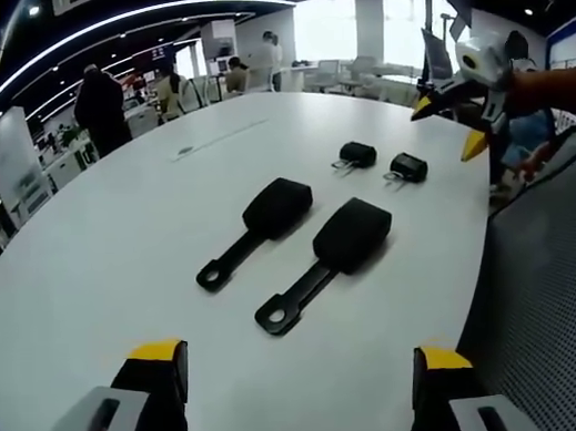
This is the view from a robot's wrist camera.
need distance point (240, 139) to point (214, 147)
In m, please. 0.060 m
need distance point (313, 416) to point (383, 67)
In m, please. 4.055 m
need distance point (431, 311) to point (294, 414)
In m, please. 0.138 m
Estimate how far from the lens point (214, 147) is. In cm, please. 47.9 cm
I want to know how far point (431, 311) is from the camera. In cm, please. 16.1 cm
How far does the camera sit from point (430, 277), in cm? 18.8 cm
